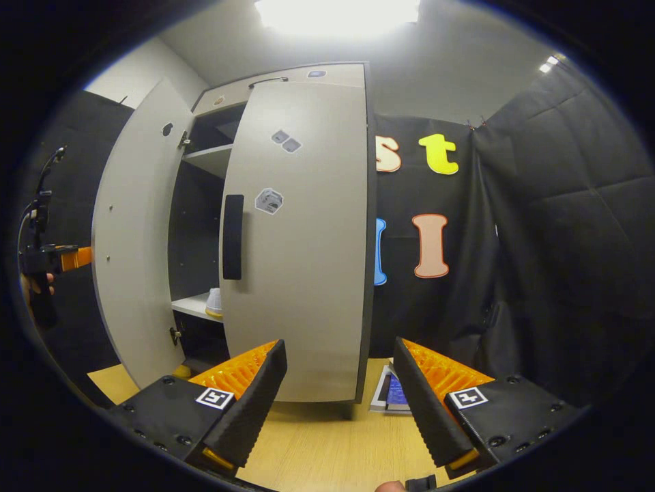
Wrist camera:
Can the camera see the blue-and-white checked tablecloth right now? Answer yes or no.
no

Where in the image can you see any cabinet doors?
[306, 239]

